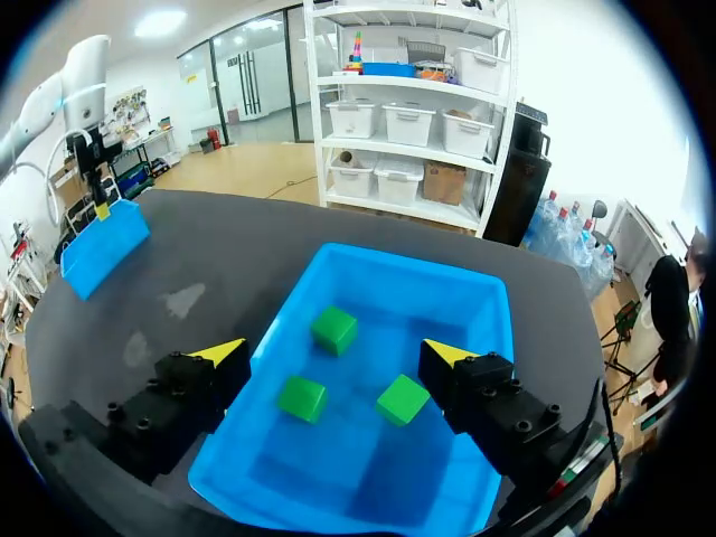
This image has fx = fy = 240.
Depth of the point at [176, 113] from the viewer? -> 257.1 cm
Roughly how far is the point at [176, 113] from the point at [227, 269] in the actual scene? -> 422.1 cm
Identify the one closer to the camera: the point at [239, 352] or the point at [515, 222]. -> the point at [239, 352]
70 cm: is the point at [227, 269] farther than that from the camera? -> nope
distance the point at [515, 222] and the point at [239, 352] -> 165.6 cm
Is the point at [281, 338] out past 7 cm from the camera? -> yep
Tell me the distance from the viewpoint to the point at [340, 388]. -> 18.2 cm
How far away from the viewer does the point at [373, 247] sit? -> 32.0 cm
